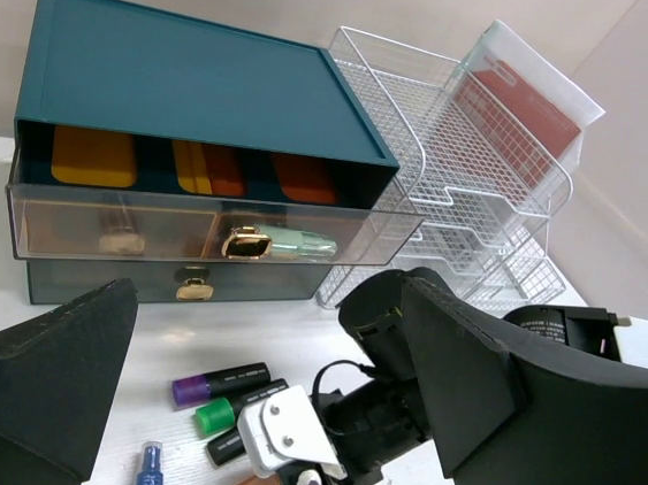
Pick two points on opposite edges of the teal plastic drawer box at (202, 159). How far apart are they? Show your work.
Physical span ≈ 32.5 cm
Edge pixels: (16, 122), (381, 195)
Apparent span = √((381 - 16)² + (195 - 122)²) = 372 px
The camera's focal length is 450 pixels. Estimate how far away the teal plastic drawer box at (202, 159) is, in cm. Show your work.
Depth = focal length × physical span / apparent span = 450 × 32.5 / 372 = 39.3 cm
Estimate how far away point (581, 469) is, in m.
0.06
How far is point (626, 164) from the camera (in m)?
0.77
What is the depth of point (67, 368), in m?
0.10
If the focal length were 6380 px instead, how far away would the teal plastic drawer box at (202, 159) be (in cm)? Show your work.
Depth = focal length × physical span / apparent span = 6380 × 32.5 / 372 = 557.4 cm
